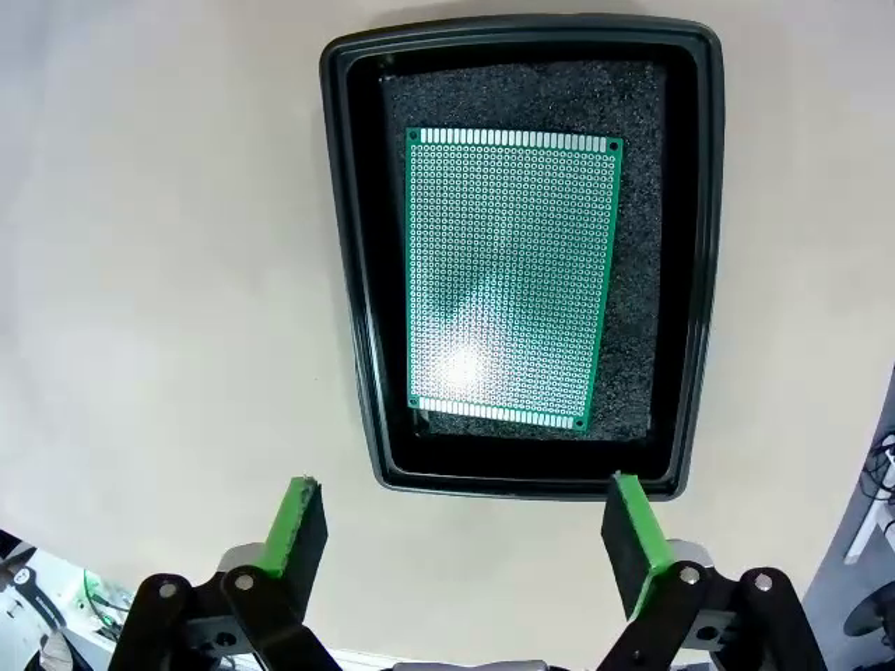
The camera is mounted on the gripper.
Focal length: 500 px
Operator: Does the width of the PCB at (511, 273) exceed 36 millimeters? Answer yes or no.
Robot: yes
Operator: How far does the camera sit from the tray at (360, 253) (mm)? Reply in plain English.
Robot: 189 millimeters, roughly.
